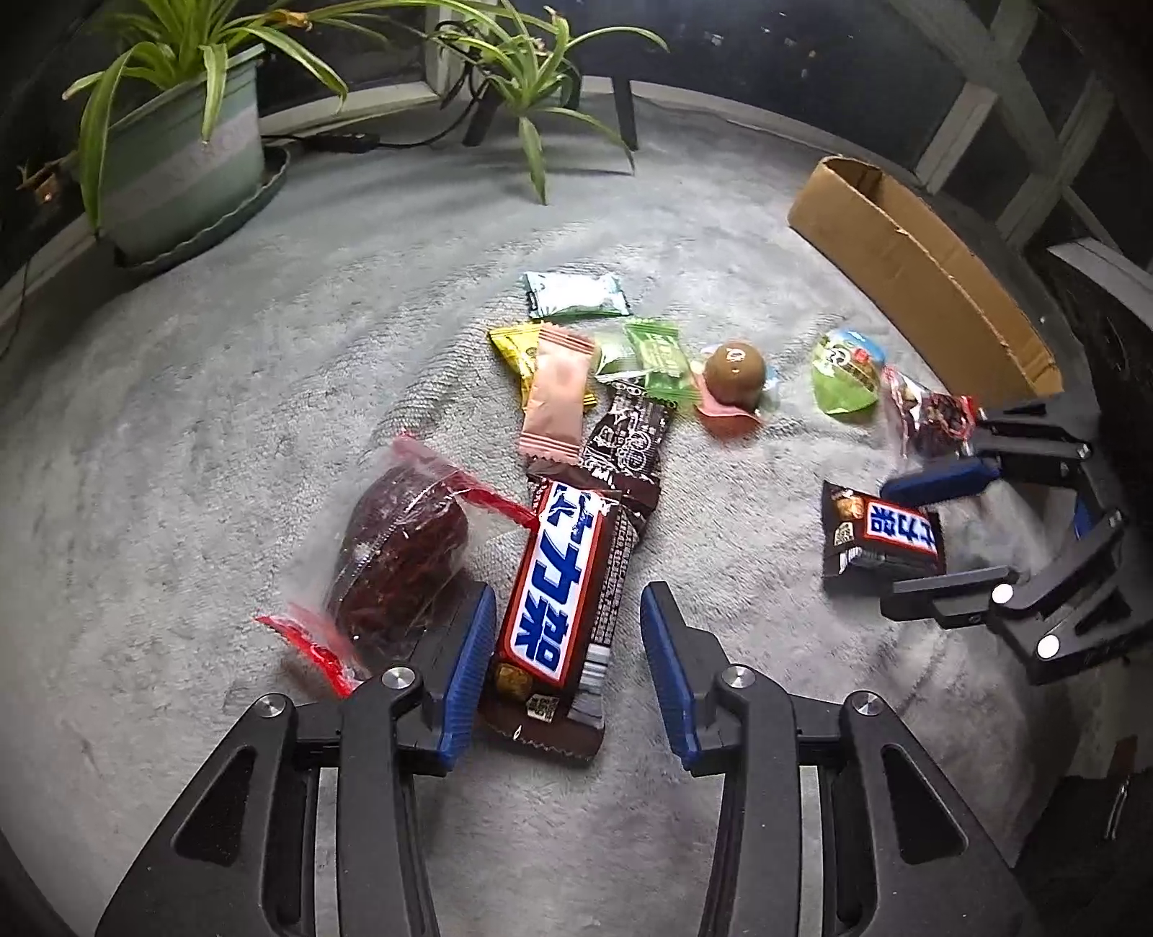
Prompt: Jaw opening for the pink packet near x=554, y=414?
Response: Around 0.7 inches.

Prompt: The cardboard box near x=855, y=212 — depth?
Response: Around 7.9 inches.

